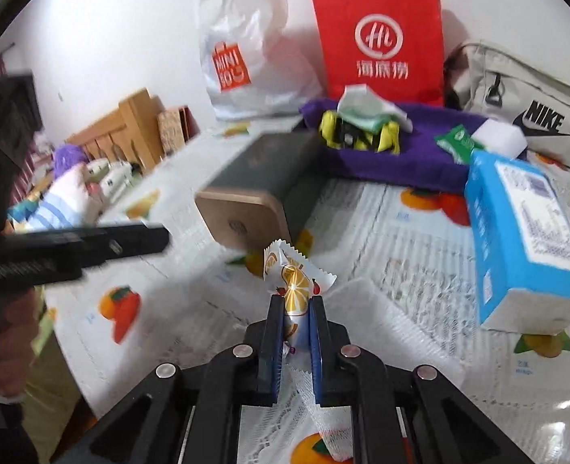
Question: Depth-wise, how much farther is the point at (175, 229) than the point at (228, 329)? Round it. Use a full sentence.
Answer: The point at (175, 229) is farther from the camera than the point at (228, 329) by 10 cm.

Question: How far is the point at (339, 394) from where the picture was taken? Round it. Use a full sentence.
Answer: The estimated depth of the point at (339, 394) from the camera is 6 cm.

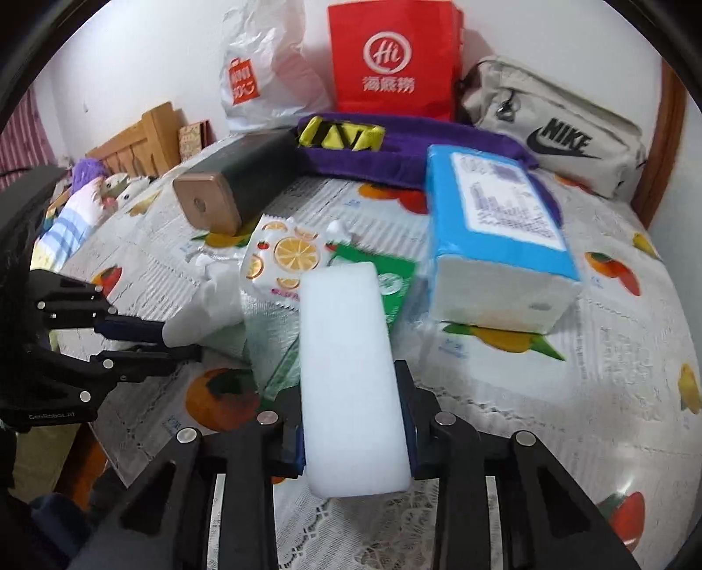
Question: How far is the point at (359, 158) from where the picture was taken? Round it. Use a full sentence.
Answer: The estimated depth of the point at (359, 158) from the camera is 26 cm.

